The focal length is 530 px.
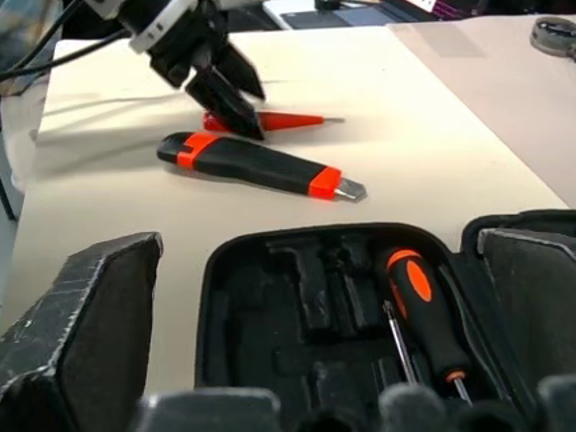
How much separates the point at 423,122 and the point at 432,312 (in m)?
0.243

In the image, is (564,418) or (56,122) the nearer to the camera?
(564,418)

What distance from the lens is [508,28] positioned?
2.207ft

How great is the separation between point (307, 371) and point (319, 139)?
0.232 m

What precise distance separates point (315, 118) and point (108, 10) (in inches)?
7.08

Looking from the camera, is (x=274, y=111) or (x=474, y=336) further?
(x=274, y=111)

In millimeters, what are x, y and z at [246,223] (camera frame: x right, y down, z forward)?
(-27, 5, 348)

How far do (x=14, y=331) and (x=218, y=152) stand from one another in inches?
13.04

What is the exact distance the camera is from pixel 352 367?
0.813ft

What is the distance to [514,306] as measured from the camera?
0.299 feet

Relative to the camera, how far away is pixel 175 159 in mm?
388

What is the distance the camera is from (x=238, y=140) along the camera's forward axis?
39.7cm

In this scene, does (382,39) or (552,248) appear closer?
(552,248)

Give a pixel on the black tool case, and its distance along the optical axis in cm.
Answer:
(331, 342), 26.1 cm

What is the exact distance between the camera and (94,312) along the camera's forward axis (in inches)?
2.60

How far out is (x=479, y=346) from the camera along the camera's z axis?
0.249 meters

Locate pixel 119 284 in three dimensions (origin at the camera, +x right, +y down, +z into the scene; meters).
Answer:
(-0.025, 0.010, 0.077)

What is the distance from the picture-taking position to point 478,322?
259mm
